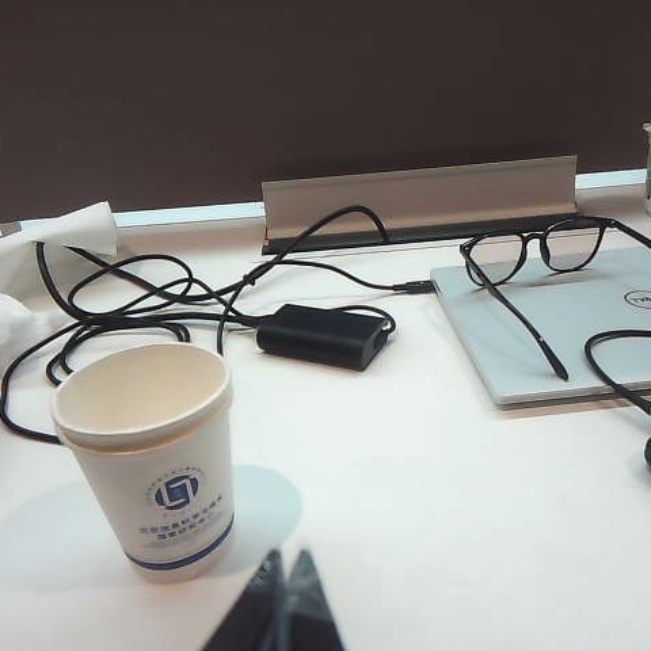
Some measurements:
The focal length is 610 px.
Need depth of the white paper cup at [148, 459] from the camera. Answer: 9.8 in
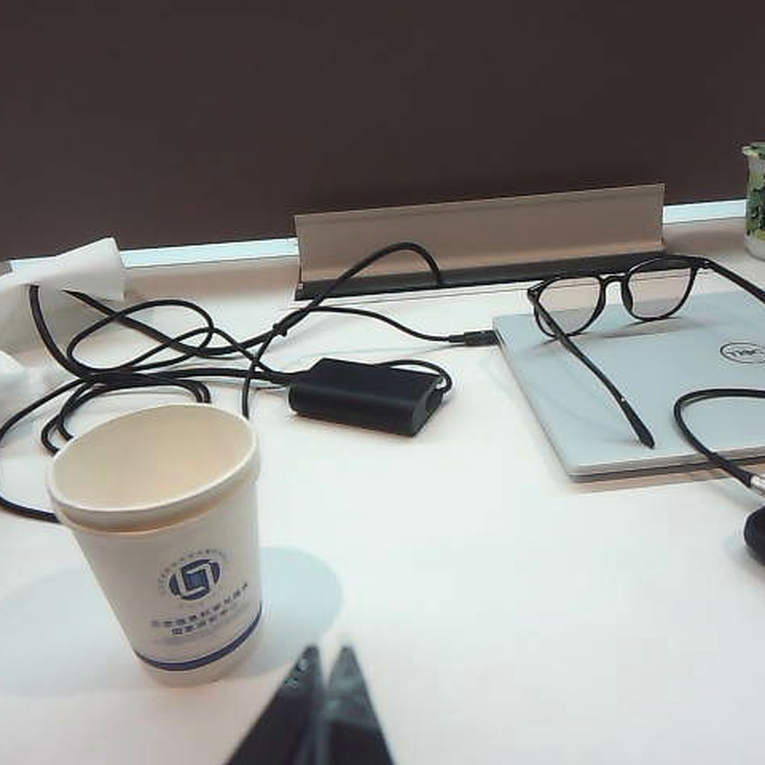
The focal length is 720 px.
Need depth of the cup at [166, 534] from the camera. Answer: 9.7 in
